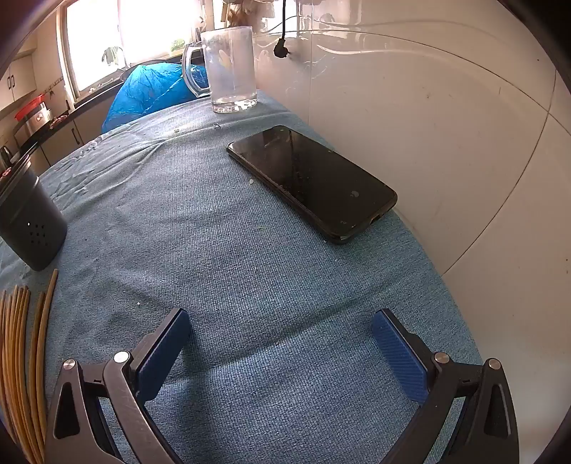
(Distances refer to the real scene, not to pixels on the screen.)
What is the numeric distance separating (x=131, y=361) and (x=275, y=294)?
8.3 centimetres

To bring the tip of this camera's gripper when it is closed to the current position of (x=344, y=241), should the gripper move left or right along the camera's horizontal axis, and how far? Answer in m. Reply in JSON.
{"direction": "right", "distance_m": 0.039}

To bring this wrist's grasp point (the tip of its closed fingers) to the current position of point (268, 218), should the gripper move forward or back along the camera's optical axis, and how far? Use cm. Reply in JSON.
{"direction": "forward", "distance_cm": 2.7}

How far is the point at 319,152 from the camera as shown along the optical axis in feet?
0.629

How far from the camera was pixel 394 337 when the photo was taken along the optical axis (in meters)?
0.083

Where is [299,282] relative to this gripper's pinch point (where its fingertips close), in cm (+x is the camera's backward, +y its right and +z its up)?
(0.2, 0.9, 1.6)

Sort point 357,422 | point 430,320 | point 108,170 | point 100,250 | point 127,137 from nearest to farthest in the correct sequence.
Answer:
point 357,422 → point 430,320 → point 100,250 → point 108,170 → point 127,137

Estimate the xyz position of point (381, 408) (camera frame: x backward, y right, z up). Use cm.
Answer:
(-8.1, 5.1, -8.3)

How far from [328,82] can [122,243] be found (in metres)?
0.419

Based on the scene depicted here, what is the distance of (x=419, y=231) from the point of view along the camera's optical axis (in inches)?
10.48

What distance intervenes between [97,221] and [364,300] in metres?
0.237

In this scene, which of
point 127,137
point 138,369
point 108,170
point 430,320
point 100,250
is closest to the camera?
point 138,369

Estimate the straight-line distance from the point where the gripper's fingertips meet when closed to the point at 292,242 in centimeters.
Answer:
4.3

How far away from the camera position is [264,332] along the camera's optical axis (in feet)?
0.357

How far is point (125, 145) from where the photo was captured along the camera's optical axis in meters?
0.251

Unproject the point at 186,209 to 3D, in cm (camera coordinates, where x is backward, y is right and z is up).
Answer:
(-16.2, -7.6, 3.0)

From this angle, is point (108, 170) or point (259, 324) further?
point (108, 170)

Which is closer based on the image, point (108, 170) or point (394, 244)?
point (394, 244)

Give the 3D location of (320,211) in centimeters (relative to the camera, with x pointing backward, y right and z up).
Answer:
(-14.8, 2.7, 2.5)

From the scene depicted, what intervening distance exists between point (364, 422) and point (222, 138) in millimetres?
289

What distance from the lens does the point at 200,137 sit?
0.238 metres

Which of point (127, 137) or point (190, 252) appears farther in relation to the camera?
point (127, 137)

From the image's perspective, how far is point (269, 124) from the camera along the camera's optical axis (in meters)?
0.256

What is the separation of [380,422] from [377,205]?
0.469 ft

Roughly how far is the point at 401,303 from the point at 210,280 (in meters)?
0.117

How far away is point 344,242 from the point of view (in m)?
0.137

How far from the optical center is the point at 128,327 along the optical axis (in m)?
0.104
